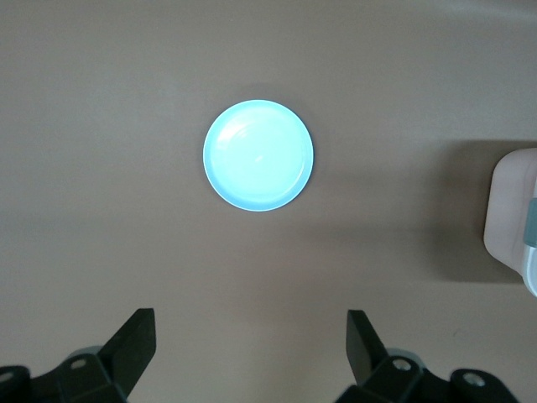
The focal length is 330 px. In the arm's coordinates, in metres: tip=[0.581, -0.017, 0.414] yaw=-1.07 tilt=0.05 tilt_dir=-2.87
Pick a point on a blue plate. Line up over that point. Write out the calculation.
Blue plate: at (258, 154)
Going straight down, the gripper lands at: (268, 208)
Error right in the image ≈ -0.014 m
Error up in the image ≈ 0.092 m
Image right, in the arm's axes = (cos(yaw), sin(yaw)) = (cos(-1.07), sin(-1.07)) = (0.480, -0.877)
Image up, in the arm's axes = (-sin(yaw), cos(yaw)) = (0.877, 0.480)
Move = error right × image right + error up × image up = -0.014 × (0.480, -0.877) + 0.092 × (0.877, 0.480) = (0.074, 0.056) m
New position = tip + move = (0.581, -0.017) + (0.074, 0.056) = (0.655, 0.039) m
Distance to move = √(0.074² + 0.056²) = 0.093 m
Lined up already (within 0.02 m)? 0.093 ≥ 0.02, so no
